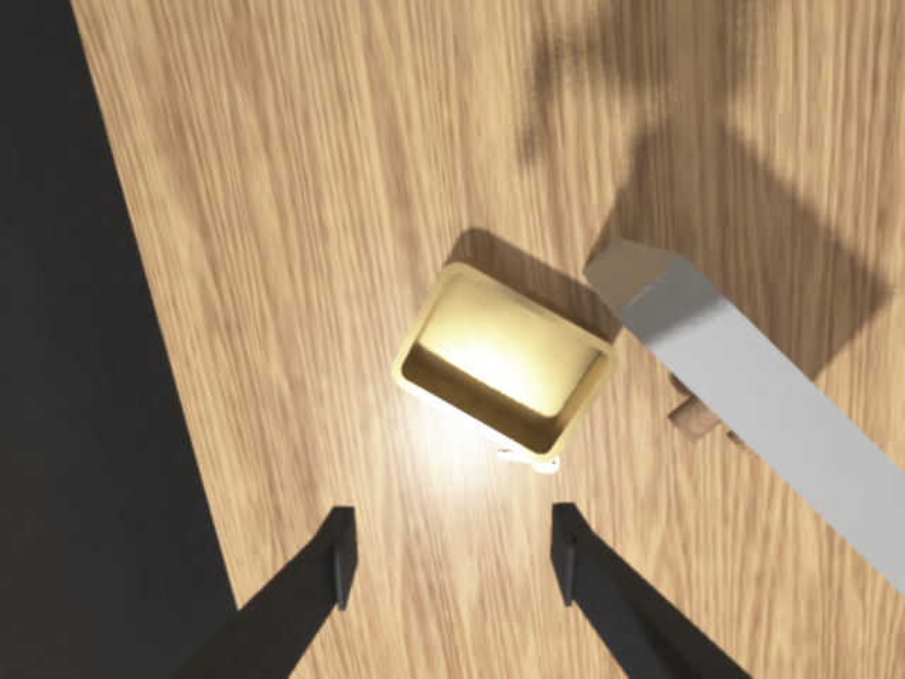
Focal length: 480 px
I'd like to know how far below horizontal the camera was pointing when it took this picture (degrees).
73°

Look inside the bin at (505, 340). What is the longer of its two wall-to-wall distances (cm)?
13.5 cm

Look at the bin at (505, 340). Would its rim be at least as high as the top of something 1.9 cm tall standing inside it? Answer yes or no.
yes

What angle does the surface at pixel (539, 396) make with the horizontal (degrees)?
0°

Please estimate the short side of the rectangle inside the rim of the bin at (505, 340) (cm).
9.7 cm

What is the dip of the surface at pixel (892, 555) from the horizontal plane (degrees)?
0°

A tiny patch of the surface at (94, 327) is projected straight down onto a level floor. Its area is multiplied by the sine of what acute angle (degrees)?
0°

